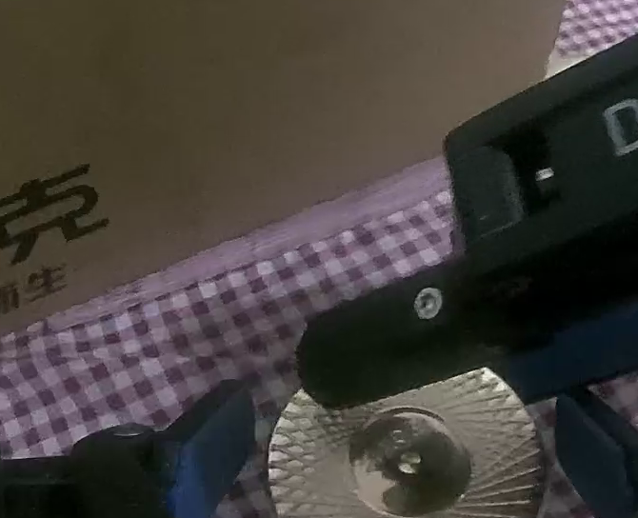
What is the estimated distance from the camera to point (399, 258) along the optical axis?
212 millimetres

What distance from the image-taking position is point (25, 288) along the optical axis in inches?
7.31

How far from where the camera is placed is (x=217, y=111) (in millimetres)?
171

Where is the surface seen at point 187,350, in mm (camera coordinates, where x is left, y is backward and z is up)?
(37, -194, -25)

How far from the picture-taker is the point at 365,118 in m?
0.20

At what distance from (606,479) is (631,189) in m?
0.06

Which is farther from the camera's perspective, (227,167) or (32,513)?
(227,167)

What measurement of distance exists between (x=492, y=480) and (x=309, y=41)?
109 mm

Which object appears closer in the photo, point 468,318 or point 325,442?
point 468,318

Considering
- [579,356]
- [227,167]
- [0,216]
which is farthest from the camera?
[227,167]

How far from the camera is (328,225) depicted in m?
0.22

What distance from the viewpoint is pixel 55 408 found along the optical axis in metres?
0.18

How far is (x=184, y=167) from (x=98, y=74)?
41mm

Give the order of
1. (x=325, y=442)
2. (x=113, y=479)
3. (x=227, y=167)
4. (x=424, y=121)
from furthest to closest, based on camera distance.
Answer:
1. (x=424, y=121)
2. (x=227, y=167)
3. (x=325, y=442)
4. (x=113, y=479)

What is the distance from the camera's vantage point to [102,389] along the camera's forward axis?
187 millimetres

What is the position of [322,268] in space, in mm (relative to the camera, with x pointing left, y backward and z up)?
(-1, -210, -3)

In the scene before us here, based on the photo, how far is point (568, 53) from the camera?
0.883ft

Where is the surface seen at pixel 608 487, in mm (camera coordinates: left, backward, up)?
(-45, -102, -37)

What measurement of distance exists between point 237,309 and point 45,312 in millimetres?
57

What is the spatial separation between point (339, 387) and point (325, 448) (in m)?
0.01

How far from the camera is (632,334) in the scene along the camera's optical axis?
0.14 meters

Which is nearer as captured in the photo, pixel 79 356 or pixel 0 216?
pixel 0 216
